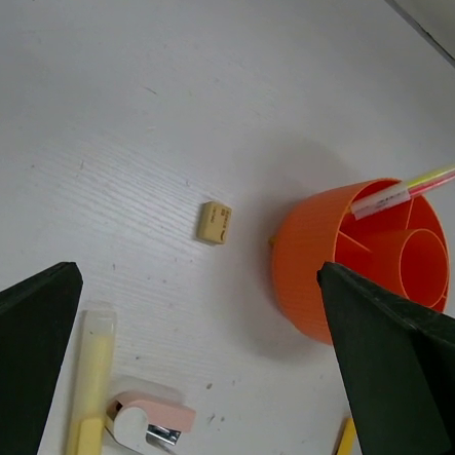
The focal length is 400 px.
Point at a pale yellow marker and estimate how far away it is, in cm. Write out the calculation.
Pixel: (100, 326)
Opposite edges: (75, 387), (107, 390)
Size in the image = √((107 - 75)² + (390 - 387)²) = 32 px
True size ≈ 2.2 cm
Distance from the camera = focal length × true size / size in the image = 400 × 2.2 / 32 = 27.5 cm
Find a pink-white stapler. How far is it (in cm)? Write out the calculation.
Pixel: (147, 423)
Opposite edges: (109, 405), (178, 437)
Size in the image = √((178 - 109)² + (437 - 405)²) = 76 px
True size ≈ 5.8 cm
Distance from the camera = focal length × true size / size in the image = 400 × 5.8 / 76 = 30.5 cm
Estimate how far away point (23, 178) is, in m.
0.28
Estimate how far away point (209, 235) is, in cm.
33.7
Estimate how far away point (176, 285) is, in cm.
33.2
